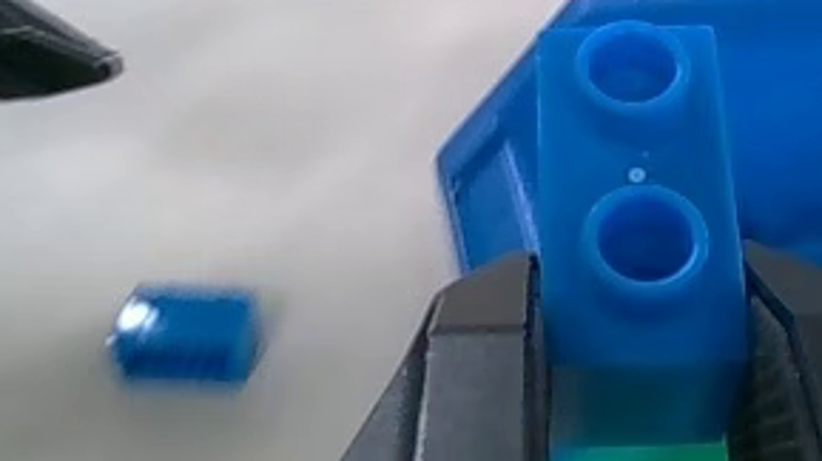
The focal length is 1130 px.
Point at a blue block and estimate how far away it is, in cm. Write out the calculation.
Pixel: (641, 280)
Edge pixels: (624, 23), (653, 443)
Apparent span = √((653 - 624)² + (443 - 23)²) = 421 px
Physical span ≈ 3.7 cm
Distance from the camera = focal length × physical span / apparent span = 1130 × 3.7 / 421 = 9.9 cm
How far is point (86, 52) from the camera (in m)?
0.254
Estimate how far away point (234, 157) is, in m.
0.359
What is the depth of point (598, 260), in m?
0.088
